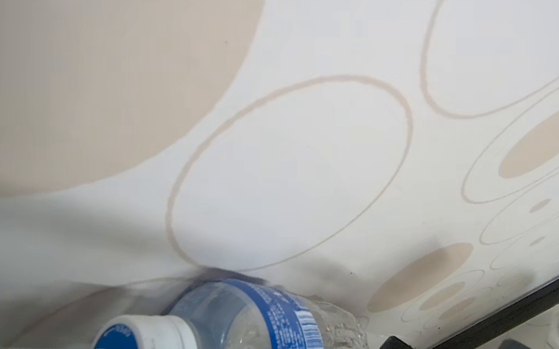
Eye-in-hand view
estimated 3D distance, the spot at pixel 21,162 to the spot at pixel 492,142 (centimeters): 19.3
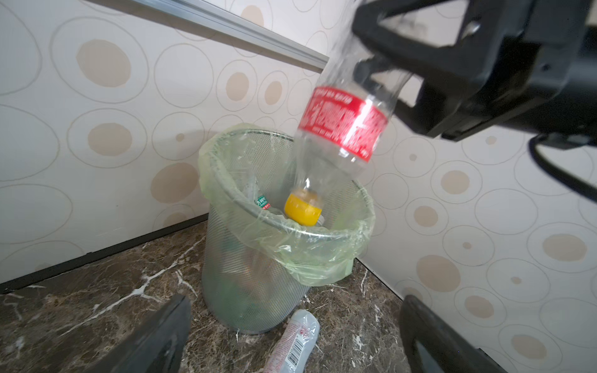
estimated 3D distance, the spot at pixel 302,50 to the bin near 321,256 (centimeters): 45.0
